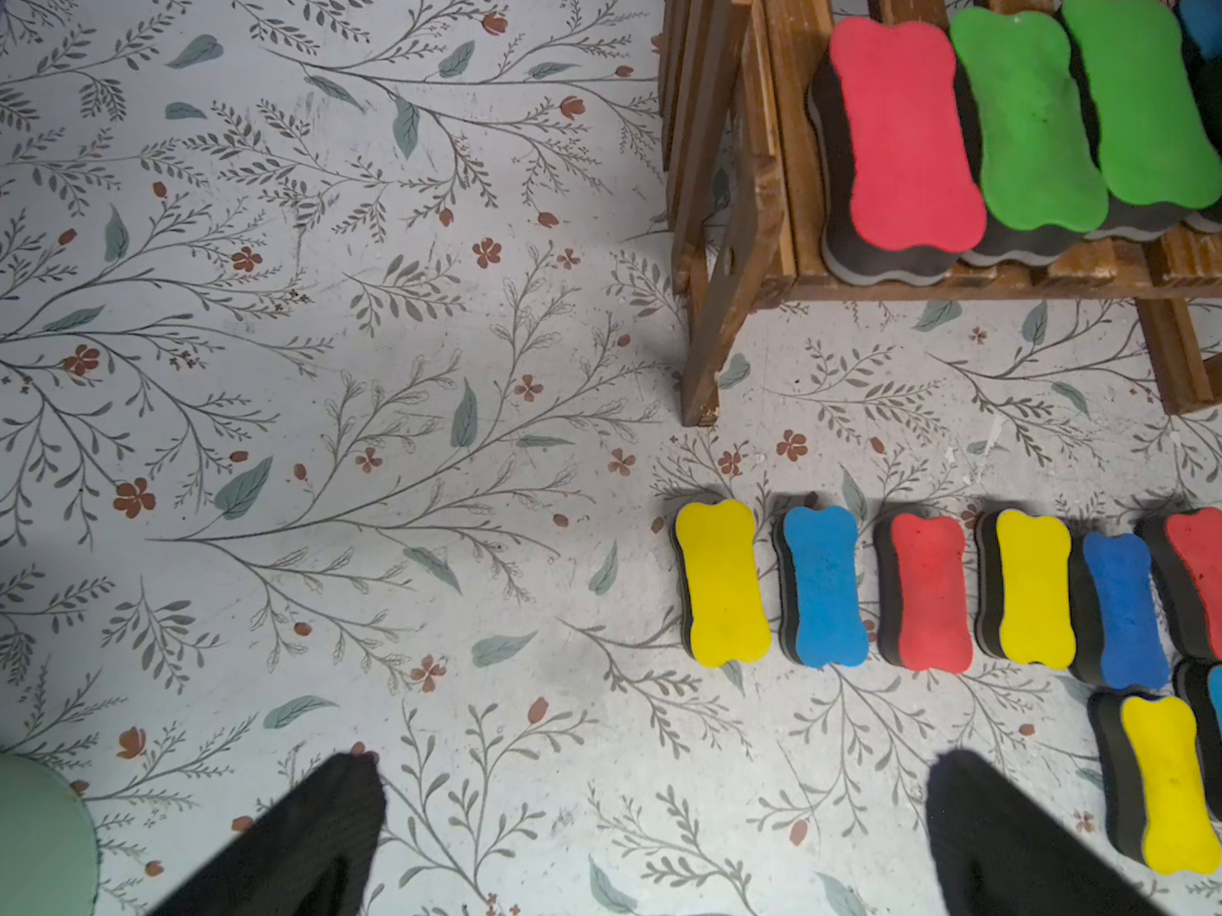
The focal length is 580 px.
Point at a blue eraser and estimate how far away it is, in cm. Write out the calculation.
Position in the image: (827, 634)
Opposite edges: (787, 588), (856, 585)
Size in the image = √((856 - 787)² + (588 - 585)²) = 69 px
Physical size ≈ 3.4 cm
Depth = focal length · physical size / size in the image = 580 · 3.4 / 69 = 28.6 cm
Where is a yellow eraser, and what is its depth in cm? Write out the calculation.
Position in the image: (711, 526)
Opposite edges: (687, 587), (758, 578)
Size in the image = √((758 - 687)² + (587 - 578)²) = 72 px
Physical size ≈ 3.4 cm
Depth = focal length · physical size / size in the image = 580 · 3.4 / 72 = 27.4 cm
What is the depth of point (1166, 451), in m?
0.330
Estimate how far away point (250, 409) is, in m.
0.296
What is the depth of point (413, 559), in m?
0.285
